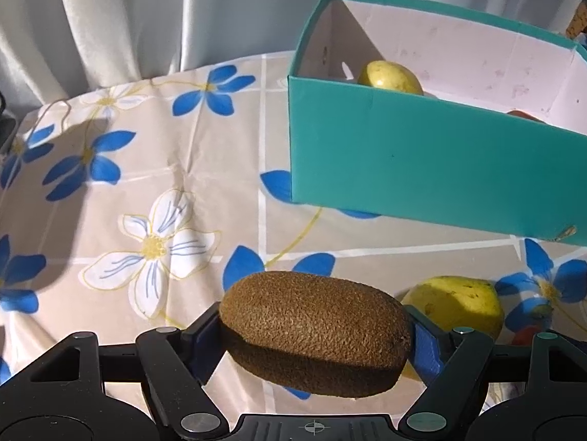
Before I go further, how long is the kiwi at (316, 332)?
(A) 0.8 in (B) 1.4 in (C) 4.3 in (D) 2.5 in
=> D
